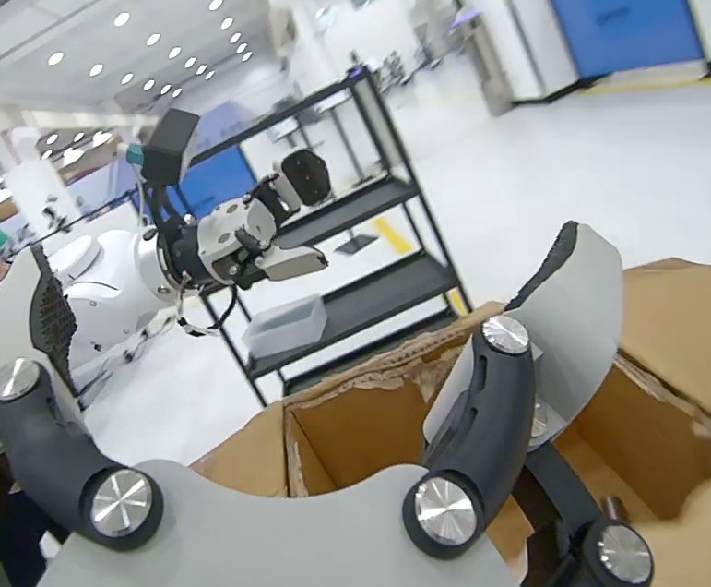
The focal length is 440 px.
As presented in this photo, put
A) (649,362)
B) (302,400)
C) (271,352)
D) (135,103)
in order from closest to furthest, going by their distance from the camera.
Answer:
(649,362) → (302,400) → (271,352) → (135,103)

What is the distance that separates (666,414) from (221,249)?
310 millimetres

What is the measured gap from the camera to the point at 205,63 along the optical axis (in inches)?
230.85

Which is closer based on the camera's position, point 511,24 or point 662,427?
point 662,427

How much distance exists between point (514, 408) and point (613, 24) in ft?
15.799

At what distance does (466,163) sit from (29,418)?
4.073m

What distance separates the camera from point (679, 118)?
264.8cm

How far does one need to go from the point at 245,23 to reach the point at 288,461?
6.891 meters

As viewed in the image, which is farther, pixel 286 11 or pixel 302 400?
pixel 286 11

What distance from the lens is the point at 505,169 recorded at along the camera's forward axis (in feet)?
10.678

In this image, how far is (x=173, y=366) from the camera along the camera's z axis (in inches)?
112.58

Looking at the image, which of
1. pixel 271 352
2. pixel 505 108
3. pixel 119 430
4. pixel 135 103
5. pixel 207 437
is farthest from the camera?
pixel 135 103

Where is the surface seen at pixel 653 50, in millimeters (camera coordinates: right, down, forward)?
(2439, -1929, 3463)

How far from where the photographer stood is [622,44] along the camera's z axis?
145.71 inches

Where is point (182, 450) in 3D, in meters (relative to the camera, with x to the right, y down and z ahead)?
(-0.780, 0.694, 2.003)

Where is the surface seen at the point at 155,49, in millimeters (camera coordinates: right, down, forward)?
(-2962, -3472, 5628)

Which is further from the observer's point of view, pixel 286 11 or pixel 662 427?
pixel 286 11

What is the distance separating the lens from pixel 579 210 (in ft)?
7.441

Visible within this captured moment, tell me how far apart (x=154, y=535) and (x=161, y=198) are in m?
0.346

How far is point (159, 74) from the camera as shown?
5805 mm

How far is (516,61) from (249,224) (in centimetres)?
505.9

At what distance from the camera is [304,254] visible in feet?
1.049

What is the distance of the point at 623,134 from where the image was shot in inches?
111.16
